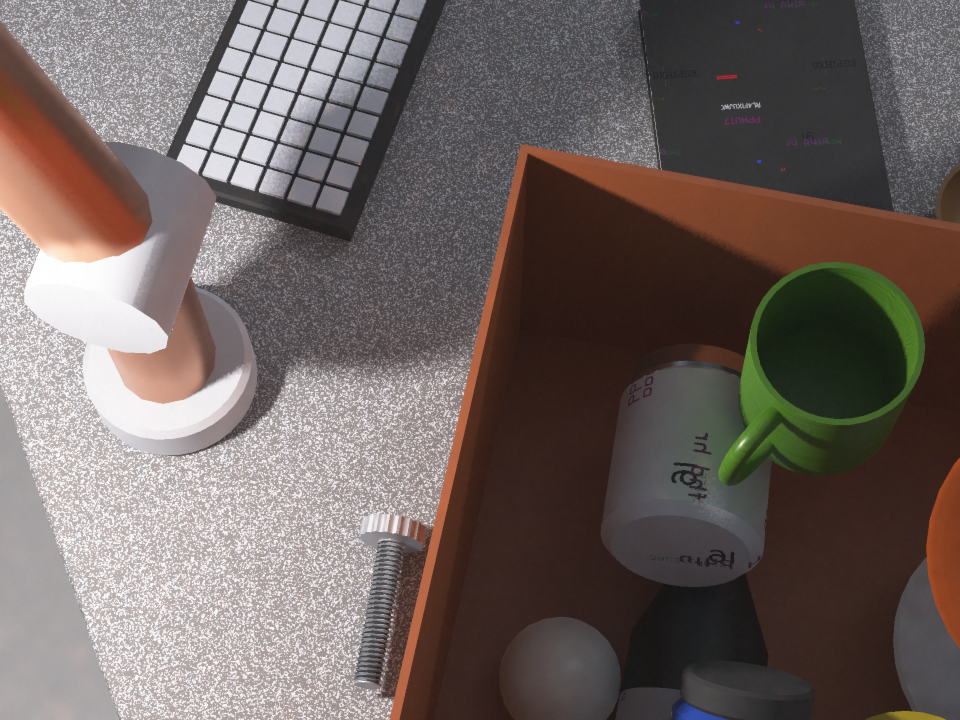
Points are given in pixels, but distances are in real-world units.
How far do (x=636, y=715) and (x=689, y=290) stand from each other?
237 mm

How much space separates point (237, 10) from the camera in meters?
1.180

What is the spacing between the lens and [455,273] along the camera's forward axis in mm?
1120

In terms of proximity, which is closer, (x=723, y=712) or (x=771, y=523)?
(x=723, y=712)

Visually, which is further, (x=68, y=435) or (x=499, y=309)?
(x=68, y=435)

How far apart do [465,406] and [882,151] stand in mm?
422

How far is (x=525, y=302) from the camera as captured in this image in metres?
1.064

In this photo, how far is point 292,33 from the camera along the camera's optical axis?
1.173m

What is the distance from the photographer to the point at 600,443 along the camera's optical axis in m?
1.072

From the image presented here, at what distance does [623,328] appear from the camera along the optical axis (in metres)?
1.069

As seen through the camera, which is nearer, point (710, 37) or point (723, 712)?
point (723, 712)

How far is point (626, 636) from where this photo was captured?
3.364 feet

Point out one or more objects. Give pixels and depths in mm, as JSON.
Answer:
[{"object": "jar", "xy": [679, 470], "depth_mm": 913}, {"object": "ball", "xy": [560, 672], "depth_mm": 950}]

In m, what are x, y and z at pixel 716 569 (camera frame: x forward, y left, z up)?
(0.942, -0.124, -0.110)

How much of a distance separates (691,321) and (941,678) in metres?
0.246

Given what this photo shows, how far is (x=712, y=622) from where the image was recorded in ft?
3.125

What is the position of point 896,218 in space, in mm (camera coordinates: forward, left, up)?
(887, -206, 70)

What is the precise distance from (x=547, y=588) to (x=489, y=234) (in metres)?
0.234
